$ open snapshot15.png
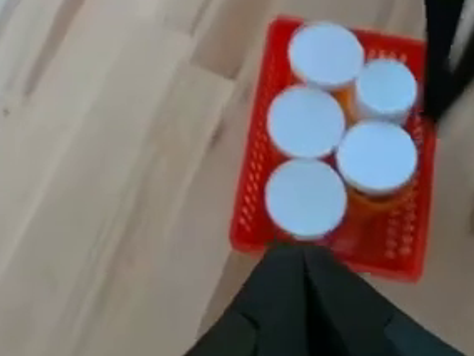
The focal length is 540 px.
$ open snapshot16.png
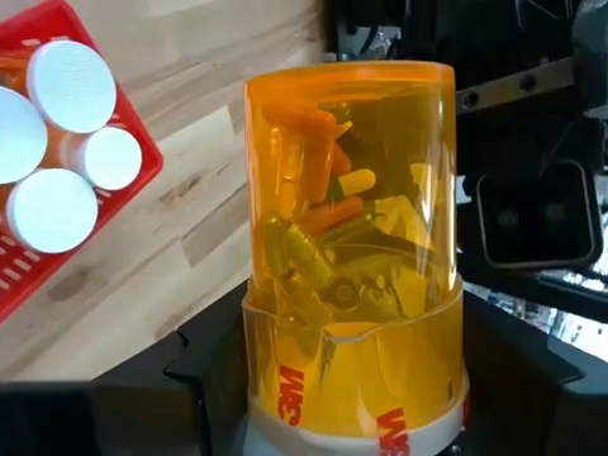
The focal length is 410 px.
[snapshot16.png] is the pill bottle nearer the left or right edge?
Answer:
left
